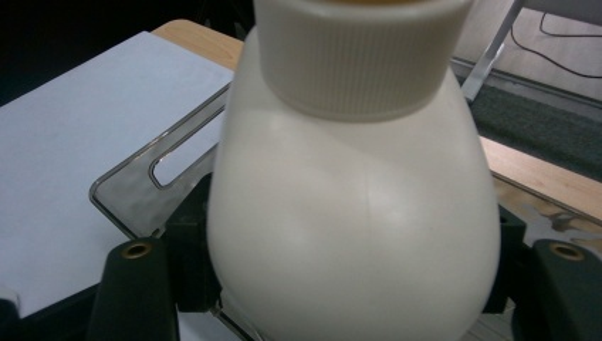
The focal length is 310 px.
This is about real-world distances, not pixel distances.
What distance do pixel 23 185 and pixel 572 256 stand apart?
0.367m

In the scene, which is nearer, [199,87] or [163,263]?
[163,263]

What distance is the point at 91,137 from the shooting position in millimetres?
306

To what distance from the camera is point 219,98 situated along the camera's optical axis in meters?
0.229

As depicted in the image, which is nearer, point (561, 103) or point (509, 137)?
point (509, 137)

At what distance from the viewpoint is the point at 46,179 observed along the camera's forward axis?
27.5 cm

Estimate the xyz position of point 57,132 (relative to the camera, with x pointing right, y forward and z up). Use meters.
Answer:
(-0.246, 0.310, 0.038)

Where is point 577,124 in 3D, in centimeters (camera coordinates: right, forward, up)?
(106.4, 117.8, 17.5)

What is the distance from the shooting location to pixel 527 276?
6.8 cm

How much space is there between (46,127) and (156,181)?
19.3 cm

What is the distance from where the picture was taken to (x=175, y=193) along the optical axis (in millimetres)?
238

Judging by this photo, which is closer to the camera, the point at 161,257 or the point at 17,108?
the point at 161,257

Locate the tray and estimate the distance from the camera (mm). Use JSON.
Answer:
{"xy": [141, 195], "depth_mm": 211}

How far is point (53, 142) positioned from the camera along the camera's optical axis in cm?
30.2

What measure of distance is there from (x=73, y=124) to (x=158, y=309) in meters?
0.346

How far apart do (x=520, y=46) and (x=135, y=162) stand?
1.840 m

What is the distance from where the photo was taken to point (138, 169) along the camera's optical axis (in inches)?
7.83

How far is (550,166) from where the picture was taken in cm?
30.3

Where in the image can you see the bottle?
(351,213)
